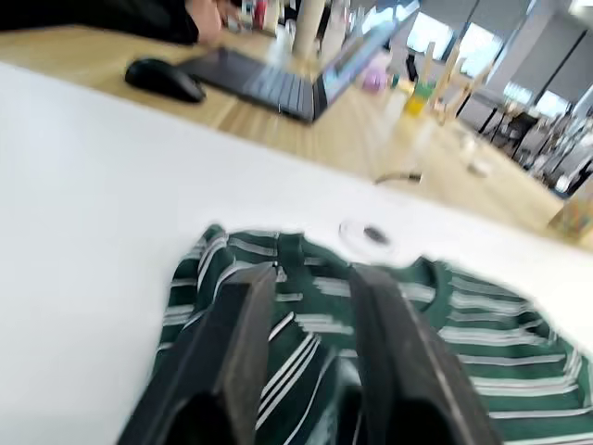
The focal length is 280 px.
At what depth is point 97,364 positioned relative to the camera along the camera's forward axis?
0.123m

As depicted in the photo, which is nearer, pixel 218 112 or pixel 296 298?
pixel 296 298

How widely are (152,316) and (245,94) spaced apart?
400mm

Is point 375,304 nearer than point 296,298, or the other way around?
point 375,304

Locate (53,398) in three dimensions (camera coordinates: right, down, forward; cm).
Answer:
(-9.9, 6.1, 10.9)

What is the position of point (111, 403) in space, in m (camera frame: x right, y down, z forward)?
(-0.079, 0.066, 0.115)

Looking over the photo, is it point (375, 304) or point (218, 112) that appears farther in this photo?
point (218, 112)

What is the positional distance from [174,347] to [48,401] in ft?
0.310

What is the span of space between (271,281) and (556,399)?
8.84 inches

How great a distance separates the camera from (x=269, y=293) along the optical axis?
89 millimetres

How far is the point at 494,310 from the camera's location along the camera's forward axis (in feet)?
0.767

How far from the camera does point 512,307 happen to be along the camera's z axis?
244mm

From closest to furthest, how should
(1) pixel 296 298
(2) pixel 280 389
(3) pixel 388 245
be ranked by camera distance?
(2) pixel 280 389
(1) pixel 296 298
(3) pixel 388 245

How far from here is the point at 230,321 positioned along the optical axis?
6.5 cm

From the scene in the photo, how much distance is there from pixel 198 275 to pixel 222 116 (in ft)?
0.941

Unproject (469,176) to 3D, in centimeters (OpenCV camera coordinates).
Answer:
(32.1, -12.9, 54.4)

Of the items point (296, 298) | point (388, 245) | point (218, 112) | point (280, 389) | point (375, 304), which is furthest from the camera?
point (218, 112)

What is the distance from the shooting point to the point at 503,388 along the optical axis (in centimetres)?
18.0

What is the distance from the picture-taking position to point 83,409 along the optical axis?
4.33 inches

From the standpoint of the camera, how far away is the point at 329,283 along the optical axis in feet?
0.611

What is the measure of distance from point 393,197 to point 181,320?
0.282 metres

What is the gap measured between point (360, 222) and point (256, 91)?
321 millimetres

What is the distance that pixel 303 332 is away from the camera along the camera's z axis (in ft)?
0.504
